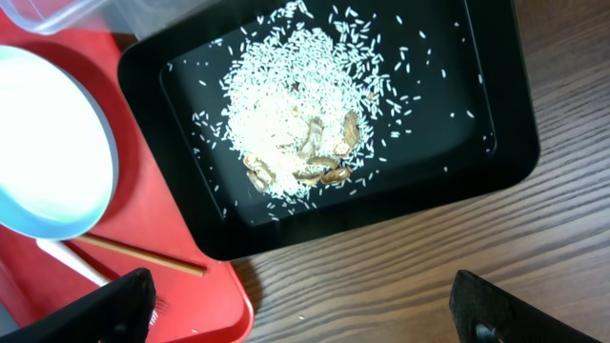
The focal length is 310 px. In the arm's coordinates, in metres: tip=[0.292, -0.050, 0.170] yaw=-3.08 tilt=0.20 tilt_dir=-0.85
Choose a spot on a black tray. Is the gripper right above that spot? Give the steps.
Black tray: at (464, 156)
Going straight down, the gripper lands at: (328, 157)
Error right in the picture: about 0.108 m
Error up in the picture: about 0.004 m
Picture right, in the arm's axes = (cos(yaw), sin(yaw)) = (cos(-3.08), sin(-3.08)) = (-0.998, -0.062)
Picture up, in the arm's axes = (-sin(yaw), cos(yaw)) = (0.062, -0.998)
Move = error right * picture right + error up * picture up = 0.108 * (-0.998, -0.062) + 0.004 * (0.062, -0.998) = (-0.108, -0.011) m
New position = tip + move = (0.292, -0.050) + (-0.108, -0.011) = (0.184, -0.061) m
Distance to move = sqrt((-0.108)^2 + (-0.011)^2) = 0.109 m
Lined up (within 0.02 m)? 0.109 >= 0.02, so no
